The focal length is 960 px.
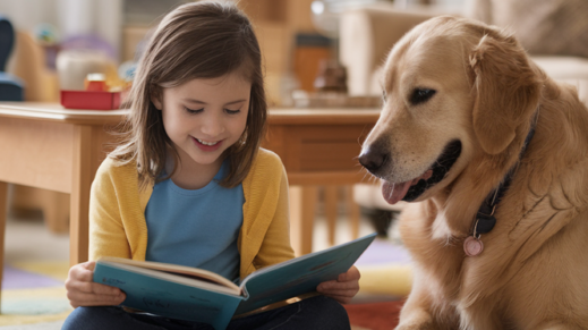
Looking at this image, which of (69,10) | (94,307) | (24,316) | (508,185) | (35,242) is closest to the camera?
(94,307)

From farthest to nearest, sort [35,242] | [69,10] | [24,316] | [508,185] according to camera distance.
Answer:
[69,10] → [35,242] → [24,316] → [508,185]

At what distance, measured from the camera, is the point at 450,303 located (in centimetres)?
173

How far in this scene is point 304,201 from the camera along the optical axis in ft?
9.02

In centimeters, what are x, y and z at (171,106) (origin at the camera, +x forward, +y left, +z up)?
(148, 19, 9)

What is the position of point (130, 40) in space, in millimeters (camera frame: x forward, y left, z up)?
(4737, 803, 613)

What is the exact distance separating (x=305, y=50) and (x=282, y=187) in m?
3.65

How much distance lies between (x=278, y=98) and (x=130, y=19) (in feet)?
7.30

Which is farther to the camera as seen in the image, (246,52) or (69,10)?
(69,10)

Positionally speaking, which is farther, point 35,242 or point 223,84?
point 35,242

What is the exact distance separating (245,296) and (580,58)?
8.82 ft

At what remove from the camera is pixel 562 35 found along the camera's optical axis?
3.65m

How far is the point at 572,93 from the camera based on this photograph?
1753 mm

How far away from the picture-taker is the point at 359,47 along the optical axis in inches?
145

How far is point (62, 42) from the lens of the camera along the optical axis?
14.5ft

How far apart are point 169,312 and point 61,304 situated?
97cm

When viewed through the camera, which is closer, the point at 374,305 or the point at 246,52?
the point at 246,52

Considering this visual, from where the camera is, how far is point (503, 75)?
1601 millimetres

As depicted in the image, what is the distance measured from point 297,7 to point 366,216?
5.29 feet

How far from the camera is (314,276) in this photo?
1438 millimetres

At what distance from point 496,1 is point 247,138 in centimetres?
260

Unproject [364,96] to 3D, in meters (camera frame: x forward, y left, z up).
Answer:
(2.63, -0.19, 0.19)

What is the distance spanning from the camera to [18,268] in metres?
2.90
